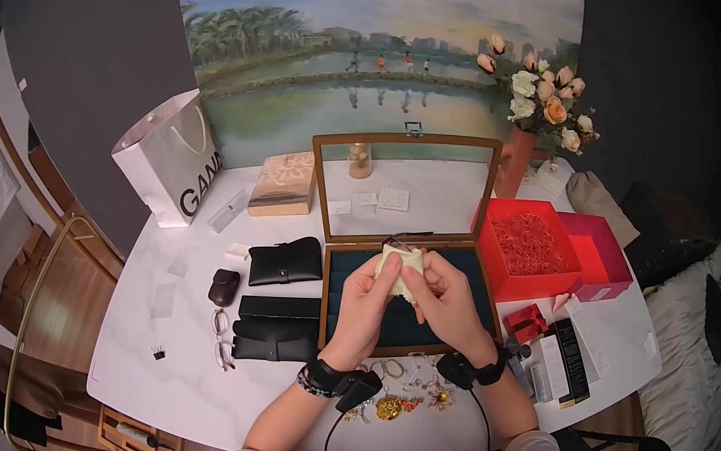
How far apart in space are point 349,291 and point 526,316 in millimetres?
413

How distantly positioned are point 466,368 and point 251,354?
1.225ft

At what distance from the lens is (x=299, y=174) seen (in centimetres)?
79.3

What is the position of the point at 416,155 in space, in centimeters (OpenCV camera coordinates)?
(18.6, -23.4, 89.5)

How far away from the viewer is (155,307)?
1.773 feet

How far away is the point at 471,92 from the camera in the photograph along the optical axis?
725mm

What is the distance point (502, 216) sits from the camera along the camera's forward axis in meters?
0.647

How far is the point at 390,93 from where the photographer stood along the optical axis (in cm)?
74.2

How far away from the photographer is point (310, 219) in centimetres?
71.7

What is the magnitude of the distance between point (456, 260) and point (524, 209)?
24.5cm

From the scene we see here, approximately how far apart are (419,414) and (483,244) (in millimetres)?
381

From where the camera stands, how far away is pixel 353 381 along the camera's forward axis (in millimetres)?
298

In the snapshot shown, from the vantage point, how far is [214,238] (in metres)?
0.682

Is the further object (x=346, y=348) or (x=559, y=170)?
(x=559, y=170)

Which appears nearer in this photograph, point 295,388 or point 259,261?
point 295,388

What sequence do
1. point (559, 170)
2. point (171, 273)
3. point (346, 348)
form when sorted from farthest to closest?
point (559, 170) > point (171, 273) > point (346, 348)

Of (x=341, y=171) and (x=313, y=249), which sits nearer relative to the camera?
(x=313, y=249)

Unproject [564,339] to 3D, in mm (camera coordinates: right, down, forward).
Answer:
(425, 221, 425)

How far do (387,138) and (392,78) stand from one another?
0.361 metres

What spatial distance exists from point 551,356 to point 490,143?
0.436m

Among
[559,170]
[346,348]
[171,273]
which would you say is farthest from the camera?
[559,170]

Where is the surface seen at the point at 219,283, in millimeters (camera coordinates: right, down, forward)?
(-303, 122, 540)

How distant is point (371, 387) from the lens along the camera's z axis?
0.291m
